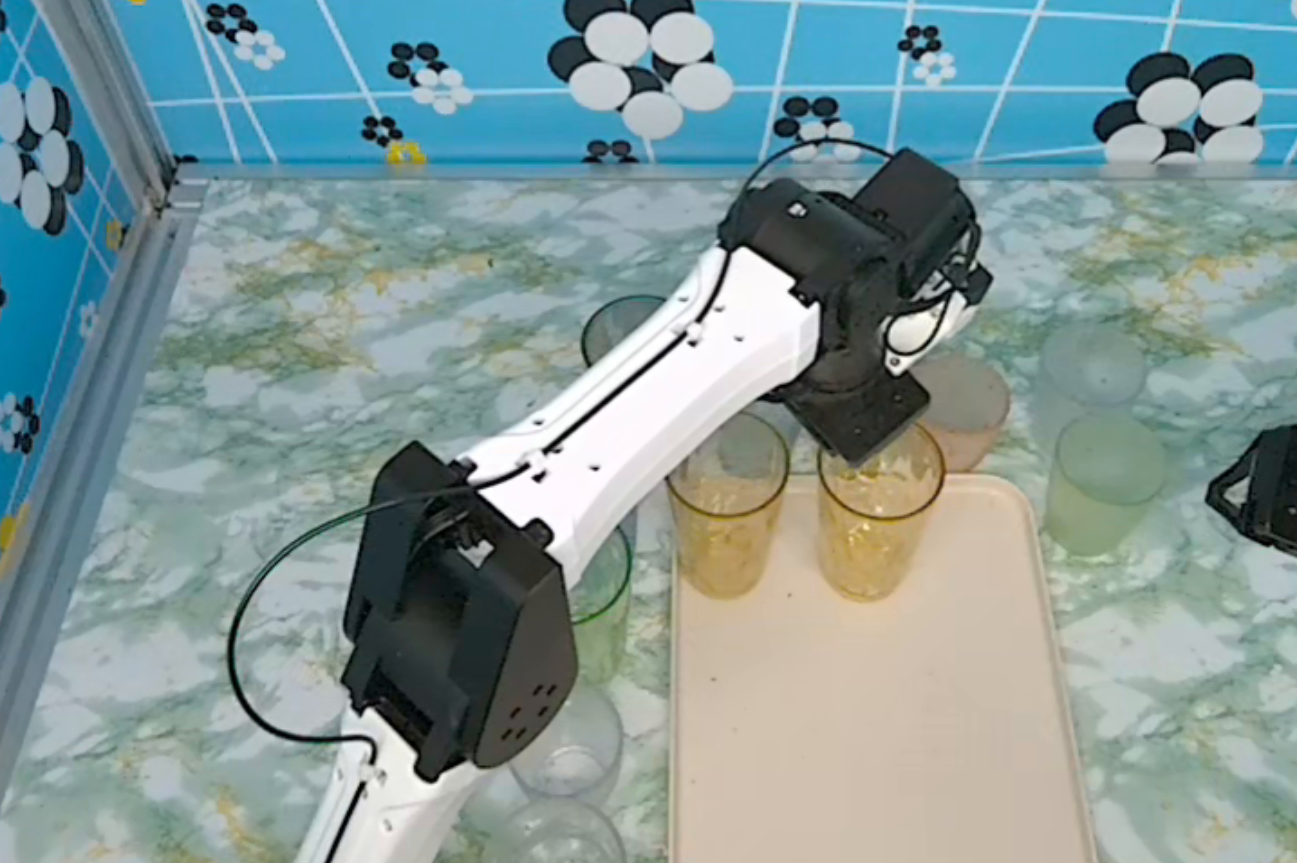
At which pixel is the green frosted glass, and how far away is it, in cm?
(1091, 513), 99.2 cm
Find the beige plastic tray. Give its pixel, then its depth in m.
(869, 818), 0.849 m
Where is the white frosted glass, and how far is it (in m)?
(1088, 367), 1.031 m
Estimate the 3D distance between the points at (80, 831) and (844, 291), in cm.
62.7
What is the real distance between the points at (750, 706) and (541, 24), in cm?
59.6
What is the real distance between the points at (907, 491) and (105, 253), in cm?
76.0
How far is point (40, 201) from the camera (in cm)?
110.5
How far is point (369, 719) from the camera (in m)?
0.592
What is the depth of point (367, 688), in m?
0.596
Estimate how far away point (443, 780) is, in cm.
58.6
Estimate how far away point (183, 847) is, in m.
0.855
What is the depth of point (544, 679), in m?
0.575
